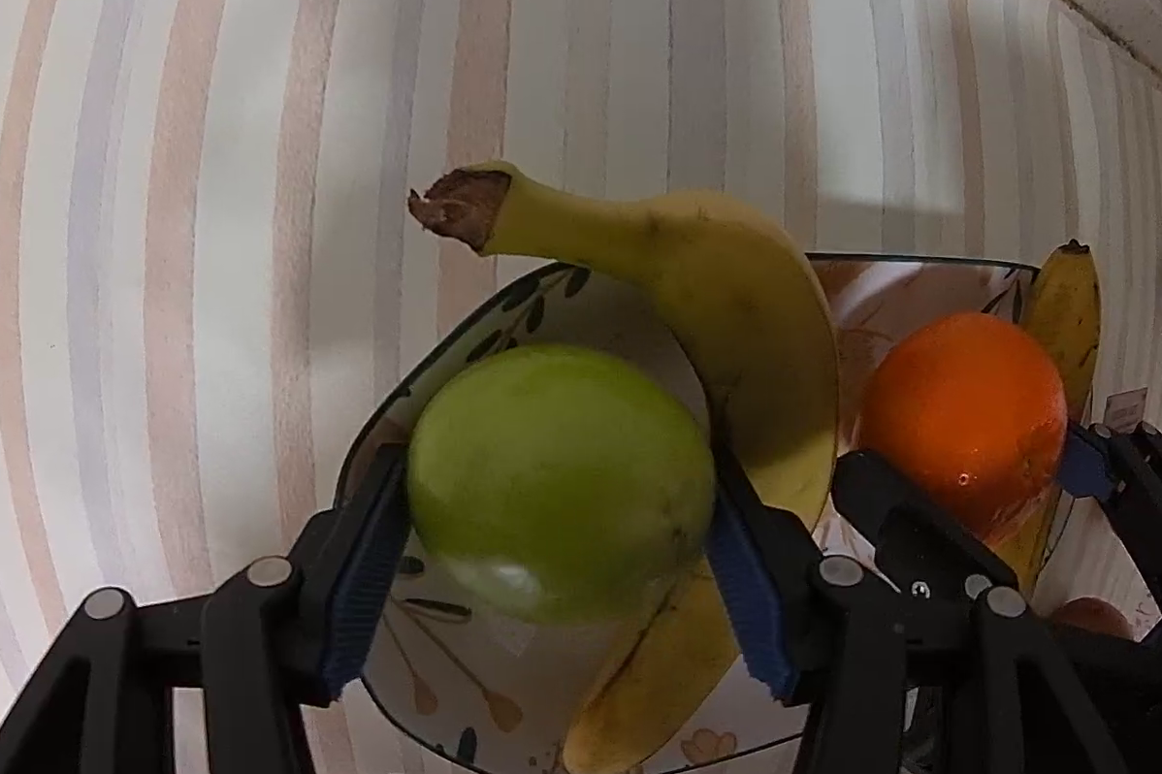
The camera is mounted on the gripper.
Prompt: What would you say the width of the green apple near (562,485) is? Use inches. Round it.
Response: 2 inches

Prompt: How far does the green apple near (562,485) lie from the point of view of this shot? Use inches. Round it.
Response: 3 inches

